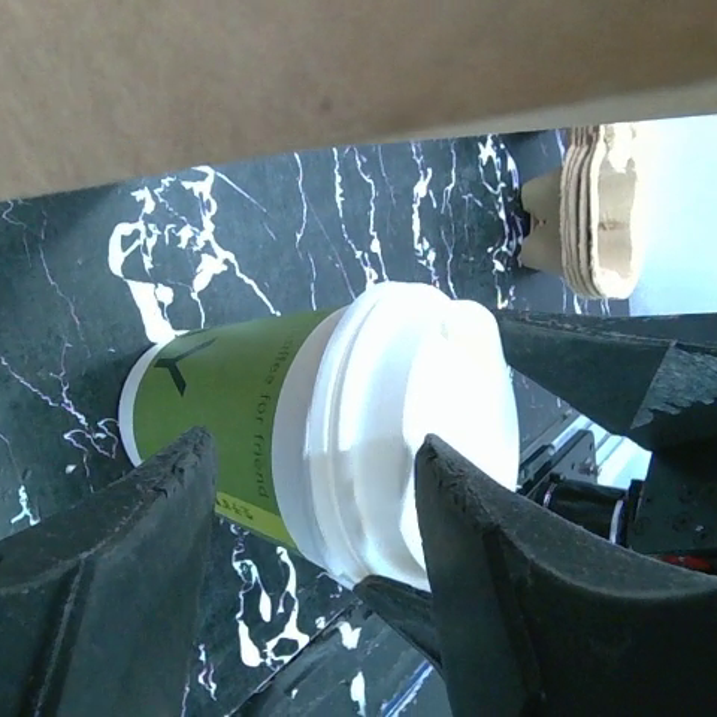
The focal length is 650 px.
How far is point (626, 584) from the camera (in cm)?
6.1
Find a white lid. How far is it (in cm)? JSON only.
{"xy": [411, 374], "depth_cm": 15.7}
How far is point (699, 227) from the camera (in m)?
0.620
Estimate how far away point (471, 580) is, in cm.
9.4
